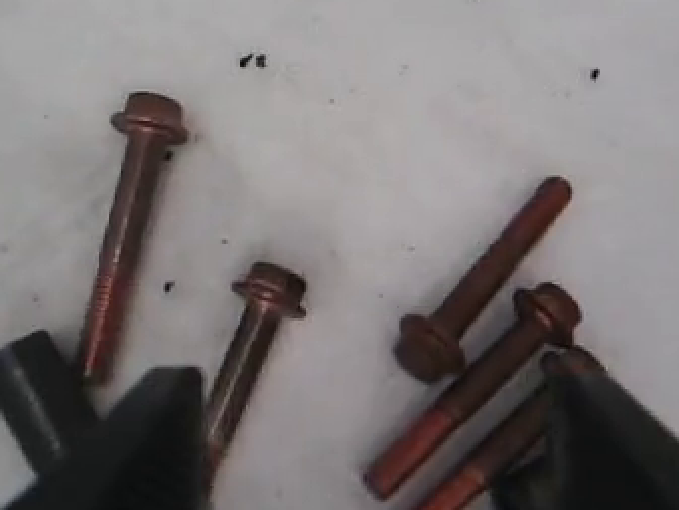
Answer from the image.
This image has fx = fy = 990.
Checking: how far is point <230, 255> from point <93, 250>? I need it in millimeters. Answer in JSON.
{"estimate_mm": 35}
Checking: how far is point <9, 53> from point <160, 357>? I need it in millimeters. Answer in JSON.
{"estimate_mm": 90}
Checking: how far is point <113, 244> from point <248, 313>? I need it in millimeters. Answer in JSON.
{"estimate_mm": 38}
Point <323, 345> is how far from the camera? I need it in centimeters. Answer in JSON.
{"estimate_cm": 26.8}
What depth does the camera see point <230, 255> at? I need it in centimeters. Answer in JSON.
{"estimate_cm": 26.7}
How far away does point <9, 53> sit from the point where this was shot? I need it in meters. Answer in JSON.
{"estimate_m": 0.263}
